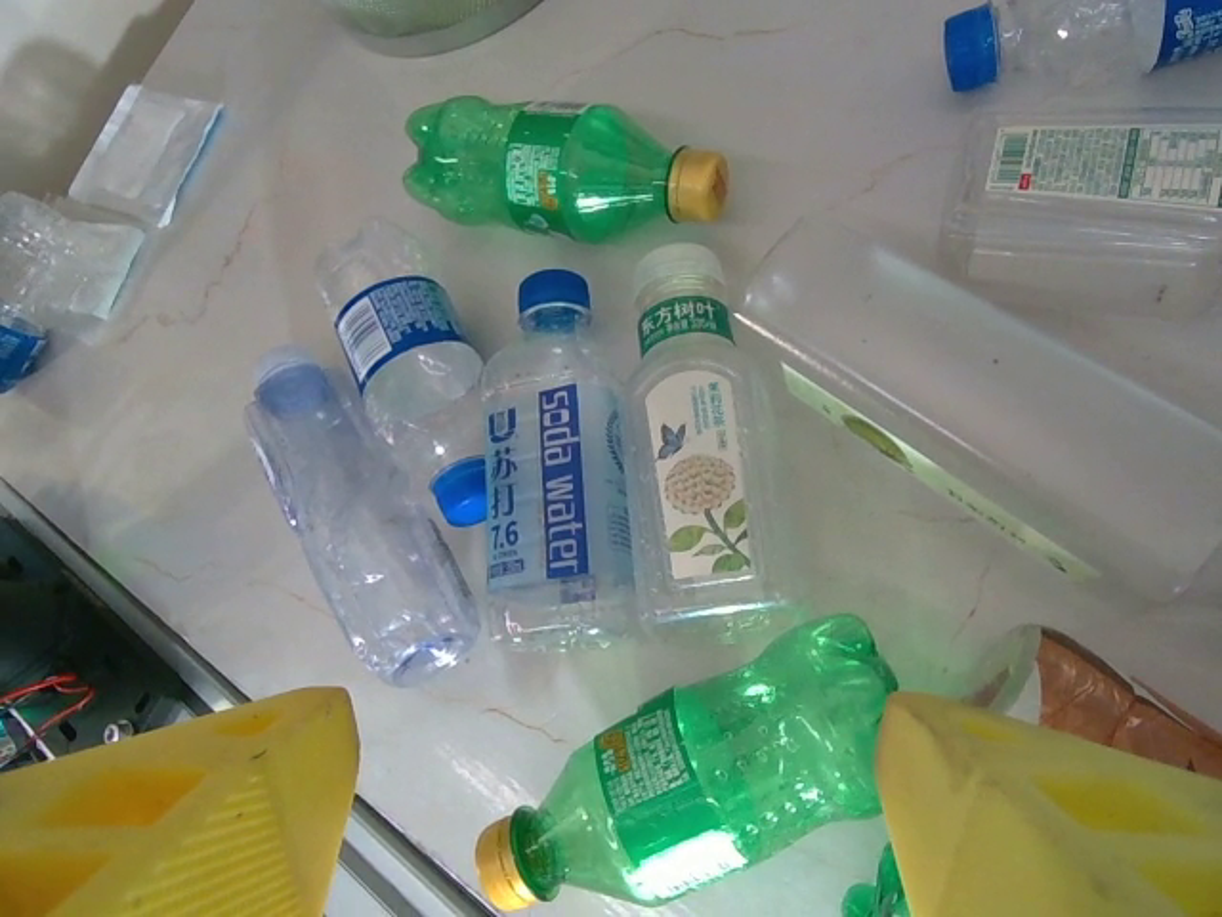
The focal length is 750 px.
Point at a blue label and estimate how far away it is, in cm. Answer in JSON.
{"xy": [405, 314], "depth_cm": 33.4}
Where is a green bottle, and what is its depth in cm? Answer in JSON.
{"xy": [753, 755], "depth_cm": 23.0}
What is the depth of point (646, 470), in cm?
26.7
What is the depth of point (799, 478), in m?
0.31
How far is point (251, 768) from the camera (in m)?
0.07
